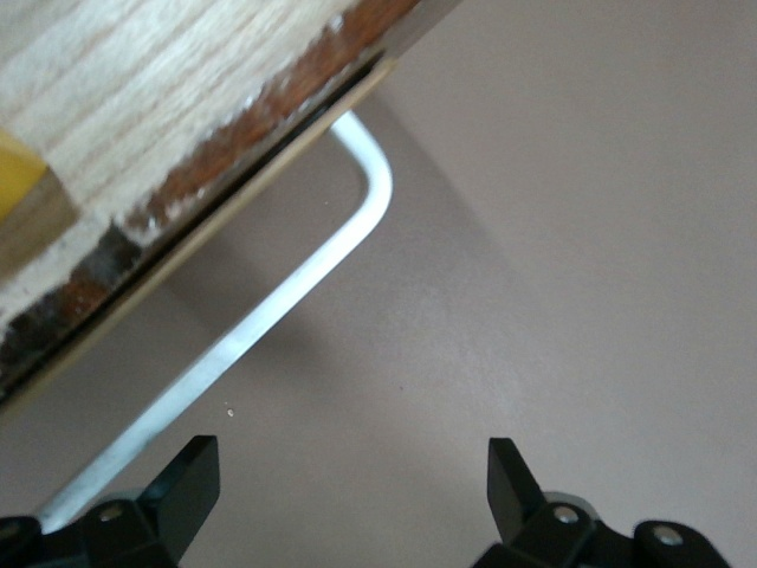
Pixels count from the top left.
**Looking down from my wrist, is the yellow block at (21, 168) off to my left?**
Yes

